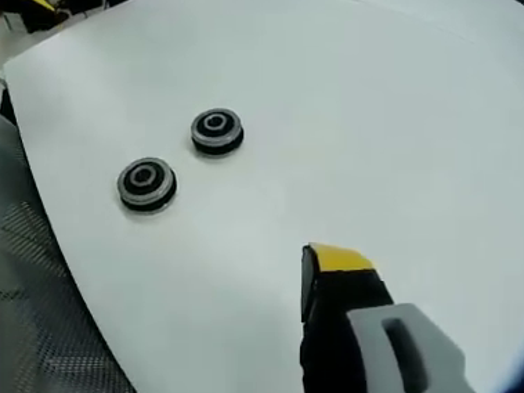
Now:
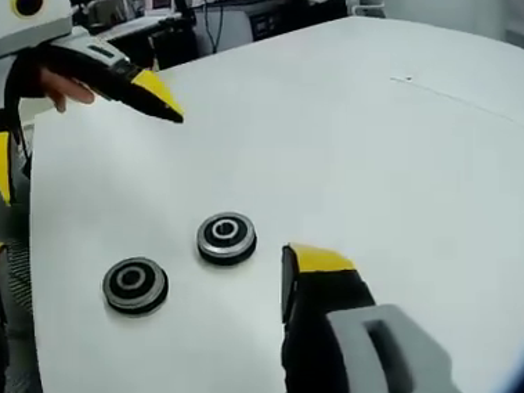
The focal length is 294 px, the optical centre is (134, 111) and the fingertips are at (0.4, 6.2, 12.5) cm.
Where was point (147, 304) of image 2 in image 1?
[159, 198]
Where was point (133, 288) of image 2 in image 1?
[146, 184]
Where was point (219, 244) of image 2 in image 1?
[211, 134]
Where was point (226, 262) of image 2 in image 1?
[219, 151]
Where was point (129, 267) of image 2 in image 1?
[140, 167]
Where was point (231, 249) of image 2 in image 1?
[222, 138]
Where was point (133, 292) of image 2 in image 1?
[146, 188]
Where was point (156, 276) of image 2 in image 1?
[165, 171]
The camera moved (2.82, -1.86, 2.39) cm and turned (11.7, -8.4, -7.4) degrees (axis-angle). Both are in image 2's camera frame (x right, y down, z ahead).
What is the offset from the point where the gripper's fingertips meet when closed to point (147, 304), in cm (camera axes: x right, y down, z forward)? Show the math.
Match in image 1: (159, 198)
Lens distortion: large, but it mostly cancels out here
Without the rotation = (159, 198) rotated by (-11.7, 8.4, 7.4) degrees = (191, 277)
Parallax in x = 191 - 147 = 44 px
Pixels from centre = 191 - 134 = 57 px
Depth = (focal length × move right - pixels from centre × move ahead) / parallax = (294 × 2.82 - 57 × 2.39) / 44 = (829.08 - 136.23) / 44 = 692.85 / 44 = 15.7 cm
Right of the camera ≈ 0.8 cm
Down from the camera ≈ 12.1 cm
Offset = (right, down, depth) - fingertips = (0.8, 12.1, 15.7) - (0.4, 6.2, 12.5) = (0.4, 5.9, 3.2) cm
Is that point where the fingertips would close? no
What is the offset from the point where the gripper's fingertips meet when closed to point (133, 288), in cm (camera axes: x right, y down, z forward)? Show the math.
Match in image 1: (146, 184)
Lens distortion: large, but it mostly cancels out here
Without the rotation = (146, 184) rotated by (-11.7, 8.4, 7.4) degrees = (178, 258)
Parallax in x = 178 - 133 = 45 px
Pixels from centre = 178 - 134 = 44 px
Depth = (focal length × move right - pixels from centre × move ahead) / parallax = (294 × 2.82 - 44 × 2.39) / 45 = (829.08 - 105.16) / 45 = 723.92 / 45 = 16.1 cm
Right of the camera ≈ 0.0 cm
Down from the camera ≈ 11.1 cm
Offset = (right, down, depth) - fingertips = (0.0, 11.1, 16.1) - (0.4, 6.2, 12.5) = (-0.4, 4.9, 3.6) cm
Is that point where the fingertips would close? no
